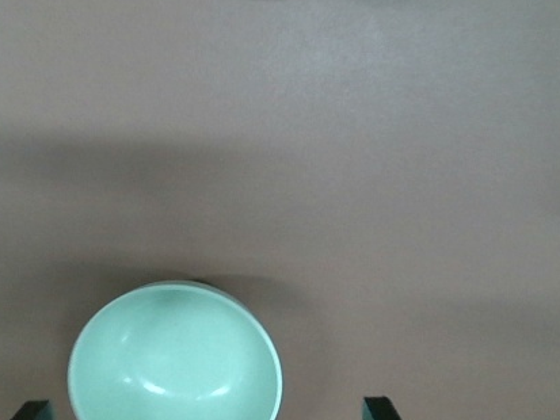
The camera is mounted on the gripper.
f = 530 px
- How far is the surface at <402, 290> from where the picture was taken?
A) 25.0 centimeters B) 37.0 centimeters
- B
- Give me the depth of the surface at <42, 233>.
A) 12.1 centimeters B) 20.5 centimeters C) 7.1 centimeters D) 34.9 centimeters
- D
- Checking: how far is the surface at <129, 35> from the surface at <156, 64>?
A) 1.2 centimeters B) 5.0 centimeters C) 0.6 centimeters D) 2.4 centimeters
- D
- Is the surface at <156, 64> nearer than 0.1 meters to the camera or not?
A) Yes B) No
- B
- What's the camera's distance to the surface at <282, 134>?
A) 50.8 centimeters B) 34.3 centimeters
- B
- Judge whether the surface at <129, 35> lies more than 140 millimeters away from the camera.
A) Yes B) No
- A
